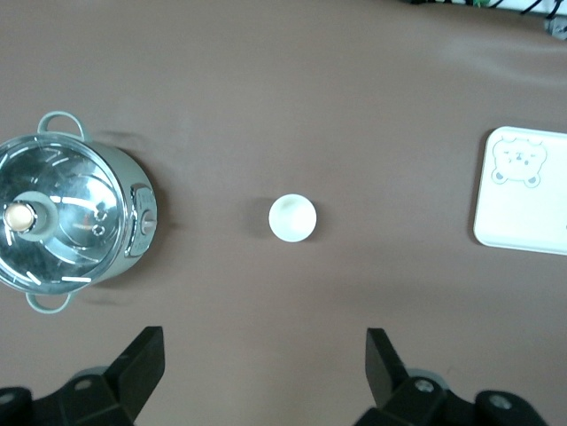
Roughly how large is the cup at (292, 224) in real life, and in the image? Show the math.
Actual span ≈ 8.1 cm
Opposite edges: (292, 193), (292, 242)
Span in pixels = 242 - 193 = 49 px
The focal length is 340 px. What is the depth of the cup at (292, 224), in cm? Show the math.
Depth = focal length × actual span / span in pixels = 340 × 8.1 / 49 = 56.2 cm
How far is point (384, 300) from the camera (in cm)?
65.3
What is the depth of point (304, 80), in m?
0.630
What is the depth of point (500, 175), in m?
0.636
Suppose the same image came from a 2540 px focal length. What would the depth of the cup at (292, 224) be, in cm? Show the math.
Depth = focal length × actual span / span in pixels = 2540 × 8.1 / 49 = 419.9 cm
